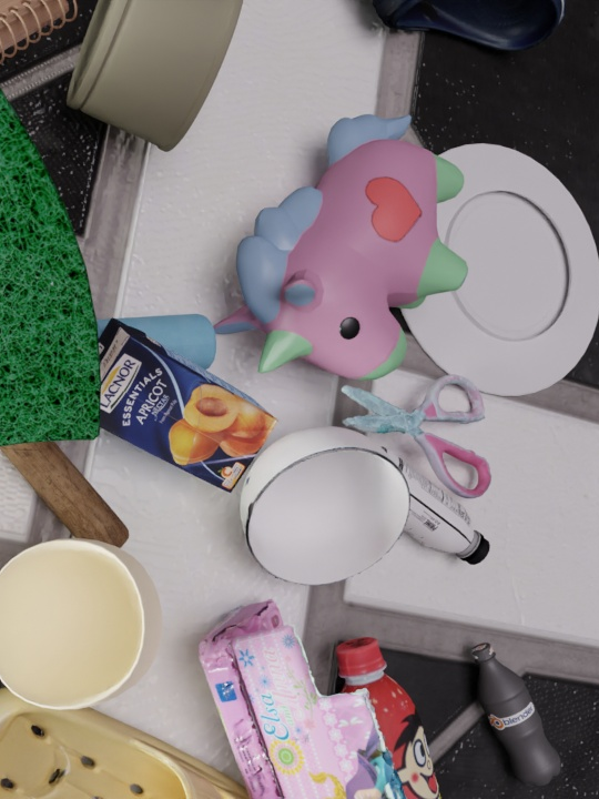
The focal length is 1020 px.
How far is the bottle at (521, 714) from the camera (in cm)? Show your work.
Edge pixels: (478, 643), (544, 785)
Physical span ≈ 11.7 cm
Apparent span = √((544 − 478)² + (785 − 643)²) = 157 px
Depth = focal length × physical span ÷ apparent span = 1020 × 11.7 ÷ 157 = 76.0 cm
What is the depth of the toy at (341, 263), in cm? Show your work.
Edge pixels: (443, 158), (261, 372)
Physical span ≈ 19.9 cm
Apparent span = √((443 − 261)² + (372 − 158)²) = 281 px
Depth = focal length × physical span ÷ apparent span = 1020 × 19.9 ÷ 281 = 72.2 cm
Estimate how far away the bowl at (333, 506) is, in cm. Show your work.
Edge pixels: (238, 504), (410, 504)
Physical span ≈ 11.8 cm
Apparent span = 410 − 238 = 172 px
Depth = focal length × physical span ÷ apparent span = 1020 × 11.8 ÷ 172 = 70.0 cm
